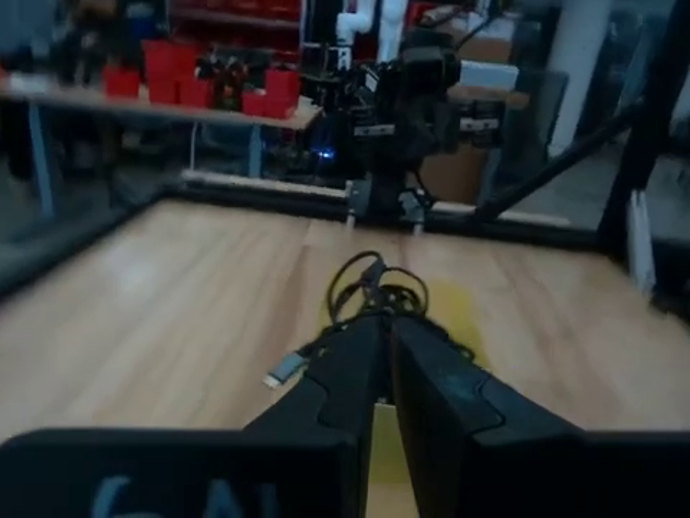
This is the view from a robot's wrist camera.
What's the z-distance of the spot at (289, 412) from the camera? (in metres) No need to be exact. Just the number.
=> 0.06
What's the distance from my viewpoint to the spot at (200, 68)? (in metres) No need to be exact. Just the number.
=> 2.21
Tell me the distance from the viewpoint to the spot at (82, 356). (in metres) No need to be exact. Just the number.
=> 0.39
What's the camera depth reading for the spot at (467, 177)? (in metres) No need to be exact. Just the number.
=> 2.45
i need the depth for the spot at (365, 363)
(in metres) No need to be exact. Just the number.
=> 0.08
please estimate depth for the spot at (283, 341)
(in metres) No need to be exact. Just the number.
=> 0.44
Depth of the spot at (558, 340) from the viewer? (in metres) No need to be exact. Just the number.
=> 0.49
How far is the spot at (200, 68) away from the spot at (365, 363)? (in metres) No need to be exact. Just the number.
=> 2.42
